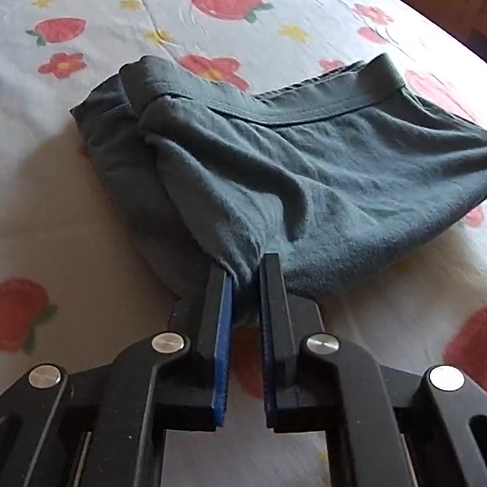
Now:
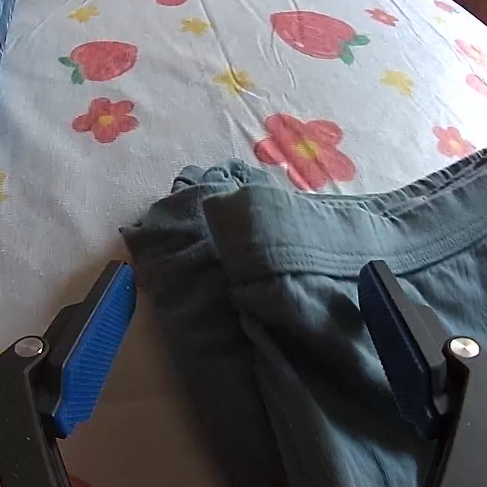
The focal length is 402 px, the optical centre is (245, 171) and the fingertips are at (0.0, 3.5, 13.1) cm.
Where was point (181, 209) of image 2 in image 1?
[108, 87]
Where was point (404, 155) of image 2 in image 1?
[290, 77]
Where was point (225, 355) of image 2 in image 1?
[137, 167]
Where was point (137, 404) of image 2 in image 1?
[80, 226]
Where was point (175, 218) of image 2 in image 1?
[104, 92]
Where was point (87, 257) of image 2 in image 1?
[51, 144]
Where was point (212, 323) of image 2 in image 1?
[127, 148]
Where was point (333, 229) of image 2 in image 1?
[207, 88]
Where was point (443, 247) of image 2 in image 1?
[304, 115]
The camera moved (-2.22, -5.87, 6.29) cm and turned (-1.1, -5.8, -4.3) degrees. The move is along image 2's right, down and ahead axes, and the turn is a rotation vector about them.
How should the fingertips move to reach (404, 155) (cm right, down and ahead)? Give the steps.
Same point in image 1: (290, 77)
Lens distortion: small
With the camera's turn undone = (290, 77) rotated by (1.1, 5.8, 4.3) degrees = (340, 72)
Parallax in y = 72 - 155 = -83 px
Pixels from centre = 72 - 171 = -99 px
Depth = (focal length × move down - pixels from centre × move ahead) / parallax = (402 × (-5.87) - (-99) × 6.29) / (-83) = (-2359.74 - (-622.71)) / (-83) = -1737.03 / (-83) = 20.9 cm
Right of the camera ≈ 8.8 cm
Down from the camera ≈ -0.8 cm
Offset = (right, down, depth) - fingertips = (8.8, -0.8, 20.9) - (0.0, 3.5, 13.1) = (8.8, -4.3, 7.8) cm
Is that point where the fingertips would close? no
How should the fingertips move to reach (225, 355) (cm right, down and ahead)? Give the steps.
Same point in image 1: (137, 167)
Lens distortion: large, but it has little effect on this depth
With the camera's turn undone = (137, 167) rotated by (1.1, 5.8, 4.3) degrees = (180, 153)
Parallax in y = 153 - 355 = -202 px
Pixels from centre = 153 - 171 = -18 px
Depth = (focal length × move down - pixels from centre × move ahead) / parallax = (402 × (-5.87) - (-18) × 6.29) / (-202) = (-2359.74 - (-113.22)) / (-202) = -2246.52 / (-202) = 11.1 cm
Right of the camera ≈ -0.6 cm
Down from the camera ≈ 5.5 cm
Offset = (right, down, depth) - fingertips = (-0.6, 5.5, 11.1) - (0.0, 3.5, 13.1) = (-0.6, 2.0, -2.0) cm
Is that point where the fingertips would close? maybe
